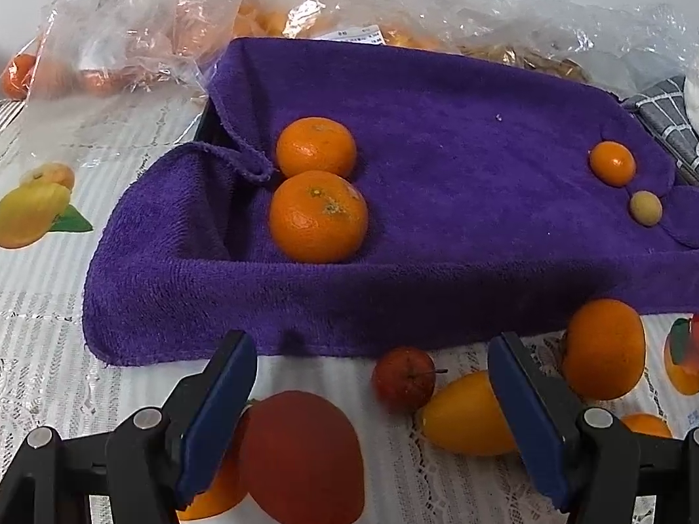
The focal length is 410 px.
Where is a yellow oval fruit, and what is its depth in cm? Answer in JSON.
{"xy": [468, 412], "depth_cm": 11.8}
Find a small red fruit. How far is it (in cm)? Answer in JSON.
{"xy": [404, 378], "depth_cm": 12.8}
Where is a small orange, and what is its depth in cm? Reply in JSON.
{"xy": [612, 163], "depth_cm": 25.0}
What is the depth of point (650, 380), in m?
0.158
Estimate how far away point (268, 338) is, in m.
0.137
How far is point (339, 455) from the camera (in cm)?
12.2
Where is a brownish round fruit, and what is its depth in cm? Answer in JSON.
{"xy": [645, 208], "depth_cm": 22.7}
